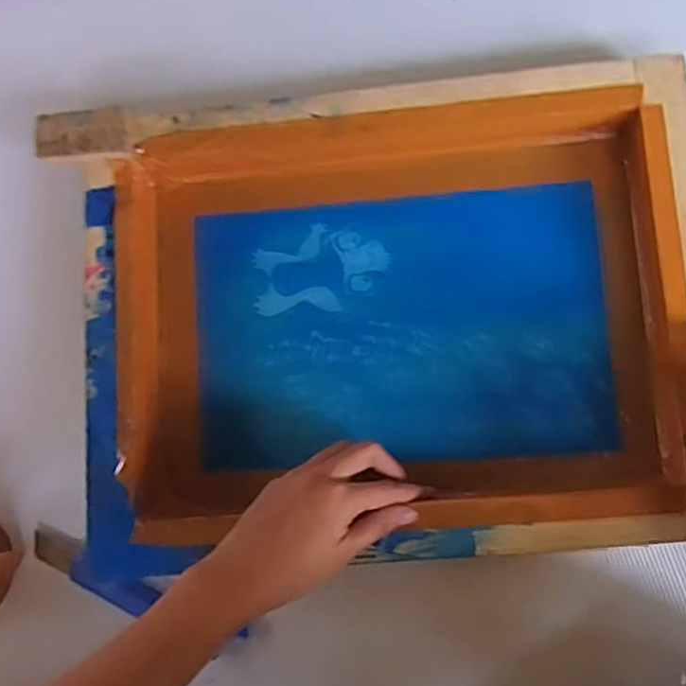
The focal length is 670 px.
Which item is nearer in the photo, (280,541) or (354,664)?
(280,541)

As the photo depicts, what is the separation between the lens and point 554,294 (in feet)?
1.52

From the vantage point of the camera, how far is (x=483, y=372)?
17.99 inches

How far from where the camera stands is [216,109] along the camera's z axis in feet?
1.60

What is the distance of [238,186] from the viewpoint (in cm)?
48.9

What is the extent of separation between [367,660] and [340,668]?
0.066 ft

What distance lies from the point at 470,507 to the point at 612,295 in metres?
0.19

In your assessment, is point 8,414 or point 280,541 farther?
point 8,414

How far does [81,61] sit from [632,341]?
0.50 metres

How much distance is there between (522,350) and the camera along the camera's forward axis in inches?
18.03

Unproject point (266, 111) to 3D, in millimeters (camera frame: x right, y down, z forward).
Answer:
(-53, -161, 483)

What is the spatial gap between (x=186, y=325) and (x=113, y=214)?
0.09 m

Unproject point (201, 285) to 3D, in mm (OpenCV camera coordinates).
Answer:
(-102, -41, 492)

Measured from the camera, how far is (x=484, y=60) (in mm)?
518

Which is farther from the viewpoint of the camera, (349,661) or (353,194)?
(353,194)

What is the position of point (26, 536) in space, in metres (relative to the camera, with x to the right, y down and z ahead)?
(-0.230, 0.143, 0.494)

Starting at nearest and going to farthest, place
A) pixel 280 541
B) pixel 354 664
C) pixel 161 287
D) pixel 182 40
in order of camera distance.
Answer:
1. pixel 280 541
2. pixel 354 664
3. pixel 161 287
4. pixel 182 40

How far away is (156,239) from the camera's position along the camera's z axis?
19.29 inches

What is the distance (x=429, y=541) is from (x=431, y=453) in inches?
2.33

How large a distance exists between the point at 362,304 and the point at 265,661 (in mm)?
260

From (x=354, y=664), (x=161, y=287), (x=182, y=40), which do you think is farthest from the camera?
(x=182, y=40)

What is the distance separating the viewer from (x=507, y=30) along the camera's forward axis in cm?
53.7

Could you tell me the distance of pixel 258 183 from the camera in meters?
0.49
